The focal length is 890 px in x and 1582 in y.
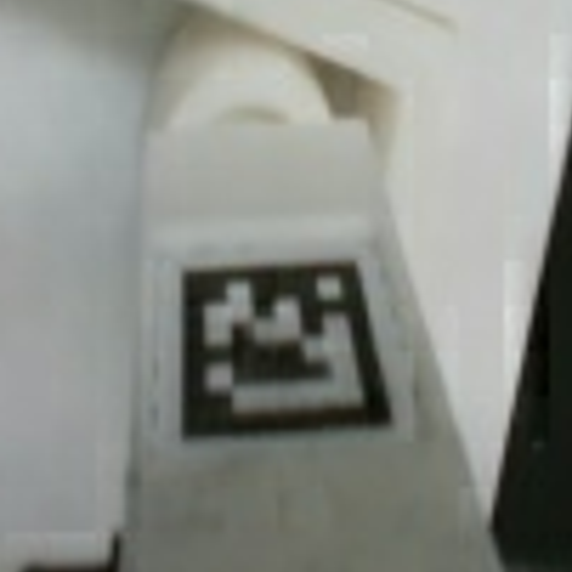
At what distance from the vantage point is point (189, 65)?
0.468 ft

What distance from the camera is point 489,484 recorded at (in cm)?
15.3

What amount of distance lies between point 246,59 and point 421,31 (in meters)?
0.027

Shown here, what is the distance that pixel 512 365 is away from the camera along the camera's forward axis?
14.9 cm

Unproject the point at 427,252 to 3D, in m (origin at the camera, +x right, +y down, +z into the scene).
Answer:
(0.022, -0.003, 0.143)

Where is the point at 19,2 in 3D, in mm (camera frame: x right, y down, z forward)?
(-47, -28, 153)

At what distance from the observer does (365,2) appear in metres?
0.133

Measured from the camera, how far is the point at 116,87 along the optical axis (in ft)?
0.518

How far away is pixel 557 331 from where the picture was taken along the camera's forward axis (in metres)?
0.181

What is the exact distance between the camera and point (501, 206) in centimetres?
14.3

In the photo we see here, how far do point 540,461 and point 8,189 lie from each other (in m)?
0.110

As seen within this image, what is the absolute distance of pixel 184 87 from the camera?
139mm

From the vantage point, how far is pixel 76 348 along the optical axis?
16.8 centimetres

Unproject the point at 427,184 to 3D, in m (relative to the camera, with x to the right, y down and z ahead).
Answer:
(0.022, -0.009, 0.140)

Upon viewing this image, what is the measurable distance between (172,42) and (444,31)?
1.90 inches
